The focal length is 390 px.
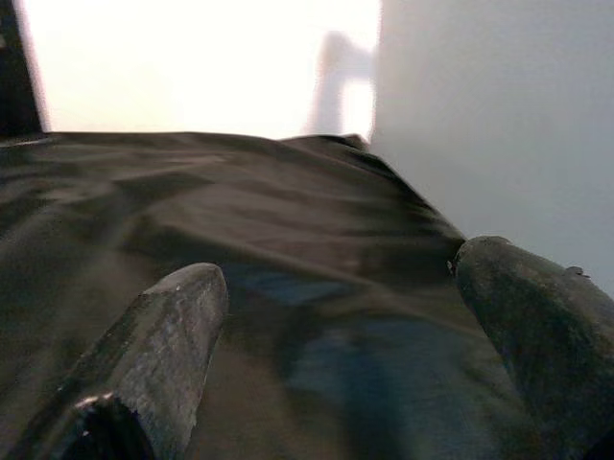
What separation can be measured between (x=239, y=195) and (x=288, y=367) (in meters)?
0.21

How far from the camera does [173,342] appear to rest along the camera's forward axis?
7.0 cm

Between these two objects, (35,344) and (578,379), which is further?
(35,344)

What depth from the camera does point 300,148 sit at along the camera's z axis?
1.693ft

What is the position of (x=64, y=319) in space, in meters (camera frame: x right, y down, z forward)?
(-0.121, 0.043, 0.186)

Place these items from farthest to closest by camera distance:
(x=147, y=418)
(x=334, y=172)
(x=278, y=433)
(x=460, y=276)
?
1. (x=334, y=172)
2. (x=278, y=433)
3. (x=460, y=276)
4. (x=147, y=418)

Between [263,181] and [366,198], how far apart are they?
0.11 meters

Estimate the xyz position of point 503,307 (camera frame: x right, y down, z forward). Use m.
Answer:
(0.040, 0.016, 0.081)

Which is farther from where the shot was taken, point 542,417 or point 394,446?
point 394,446

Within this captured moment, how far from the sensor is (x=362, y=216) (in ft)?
1.16

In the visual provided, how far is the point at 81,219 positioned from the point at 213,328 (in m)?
0.24

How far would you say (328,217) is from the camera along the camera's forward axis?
0.34m

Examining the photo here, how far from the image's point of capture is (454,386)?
176 mm

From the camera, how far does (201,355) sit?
3.23 inches

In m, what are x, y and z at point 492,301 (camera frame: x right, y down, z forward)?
(0.040, 0.016, 0.085)

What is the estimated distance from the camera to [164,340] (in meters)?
0.07

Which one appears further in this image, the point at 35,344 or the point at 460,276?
the point at 35,344

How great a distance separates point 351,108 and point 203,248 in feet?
1.48

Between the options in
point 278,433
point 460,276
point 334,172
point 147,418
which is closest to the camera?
point 147,418

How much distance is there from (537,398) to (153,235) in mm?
254

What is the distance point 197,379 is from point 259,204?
271mm

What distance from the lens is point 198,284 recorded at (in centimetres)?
8.5

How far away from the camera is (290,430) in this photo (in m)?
0.15
